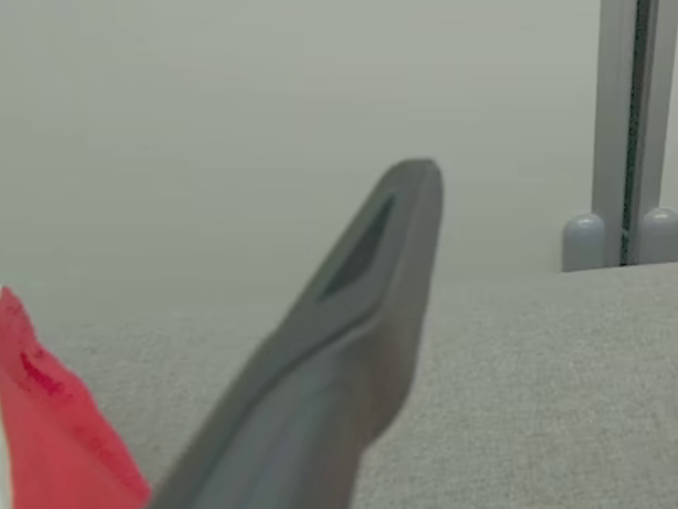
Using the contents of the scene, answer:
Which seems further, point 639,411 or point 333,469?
point 639,411

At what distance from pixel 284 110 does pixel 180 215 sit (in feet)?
0.409

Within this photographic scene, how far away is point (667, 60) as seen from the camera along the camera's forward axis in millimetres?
636

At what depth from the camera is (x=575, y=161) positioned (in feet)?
2.262

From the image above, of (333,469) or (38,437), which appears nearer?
(333,469)

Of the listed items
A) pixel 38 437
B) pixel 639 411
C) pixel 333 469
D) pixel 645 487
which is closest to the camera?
pixel 333 469

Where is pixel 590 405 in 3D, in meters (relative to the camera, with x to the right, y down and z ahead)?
(0.105, 0.066, 0.352)

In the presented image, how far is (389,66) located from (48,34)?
239 mm

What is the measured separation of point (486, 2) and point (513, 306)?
0.292 m

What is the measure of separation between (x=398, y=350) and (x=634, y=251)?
697mm

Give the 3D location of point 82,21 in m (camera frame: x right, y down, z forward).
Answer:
(-0.178, -0.169, 0.661)

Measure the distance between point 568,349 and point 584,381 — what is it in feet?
0.092

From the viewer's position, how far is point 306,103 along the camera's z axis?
68.1 centimetres

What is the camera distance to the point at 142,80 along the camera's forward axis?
2.238 ft

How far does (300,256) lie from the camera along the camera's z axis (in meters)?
0.753

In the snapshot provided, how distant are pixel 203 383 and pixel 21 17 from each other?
374 mm

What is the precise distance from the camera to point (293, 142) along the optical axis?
0.700 meters

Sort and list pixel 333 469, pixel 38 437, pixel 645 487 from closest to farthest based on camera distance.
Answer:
pixel 333 469
pixel 38 437
pixel 645 487

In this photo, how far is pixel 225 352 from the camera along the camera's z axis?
43.7cm

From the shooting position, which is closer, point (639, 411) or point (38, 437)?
point (38, 437)

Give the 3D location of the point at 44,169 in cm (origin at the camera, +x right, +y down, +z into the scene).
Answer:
(-21.4, -6.8, 72.8)

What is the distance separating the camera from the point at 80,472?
0.900ft

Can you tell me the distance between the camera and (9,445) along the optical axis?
0.267 m
